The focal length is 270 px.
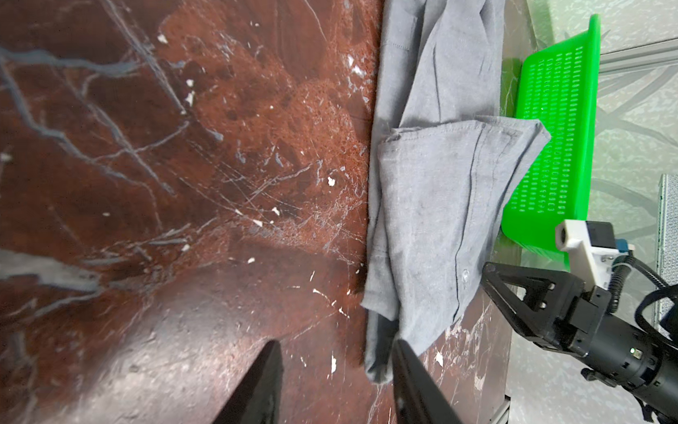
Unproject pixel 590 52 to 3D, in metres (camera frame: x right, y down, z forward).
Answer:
(0.365, -0.216, 0.388)

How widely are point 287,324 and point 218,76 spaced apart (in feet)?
0.400

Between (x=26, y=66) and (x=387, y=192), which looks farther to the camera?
(x=387, y=192)

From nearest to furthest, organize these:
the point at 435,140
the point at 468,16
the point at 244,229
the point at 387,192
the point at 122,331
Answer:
the point at 122,331 < the point at 244,229 < the point at 387,192 < the point at 435,140 < the point at 468,16

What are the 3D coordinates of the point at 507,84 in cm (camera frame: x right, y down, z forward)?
(26.8, -19.1, 43.0)

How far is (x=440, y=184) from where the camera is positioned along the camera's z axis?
220 millimetres

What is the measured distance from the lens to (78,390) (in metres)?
0.094

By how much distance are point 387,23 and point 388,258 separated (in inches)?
5.92

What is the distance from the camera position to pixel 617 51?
1.930 ft

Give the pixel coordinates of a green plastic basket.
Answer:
(553, 126)

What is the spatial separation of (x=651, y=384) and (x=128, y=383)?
0.400m

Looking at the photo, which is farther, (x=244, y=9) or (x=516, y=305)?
(x=516, y=305)

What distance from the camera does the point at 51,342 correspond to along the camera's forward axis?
0.088 m

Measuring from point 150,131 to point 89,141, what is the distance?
1.8 centimetres

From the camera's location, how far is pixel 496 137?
0.857 ft

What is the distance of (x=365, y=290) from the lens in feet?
0.635

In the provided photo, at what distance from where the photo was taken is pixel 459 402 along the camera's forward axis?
386mm

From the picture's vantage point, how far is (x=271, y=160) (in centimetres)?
13.8
